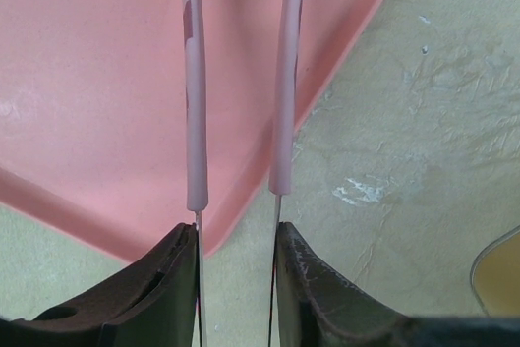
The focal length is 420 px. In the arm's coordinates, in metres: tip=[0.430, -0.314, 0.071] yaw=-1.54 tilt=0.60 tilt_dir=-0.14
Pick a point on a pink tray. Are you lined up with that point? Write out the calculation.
Pink tray: pixel (12, 52)
Spot straight below the gripper: (231, 190)
Error right in the picture ≈ -0.087 m
Error up in the picture ≈ 0.061 m
Picture right, in the arm's axes = (cos(yaw), sin(yaw)) = (cos(-1.54), sin(-1.54)) = (0.031, -1.000)
Picture up, in the arm's axes = (-sin(yaw), cos(yaw)) = (1.000, 0.031)
Move = error right × picture right + error up × picture up = -0.087 × (0.031, -1.000) + 0.061 × (1.000, 0.031) = (0.058, 0.089) m
New position = tip + move = (0.430, -0.314) + (0.058, 0.089) = (0.488, -0.225) m
Distance to move = √(0.058² + 0.089²) = 0.106 m
Lined up (within 0.02 m)? 0.106 ≥ 0.02, so no
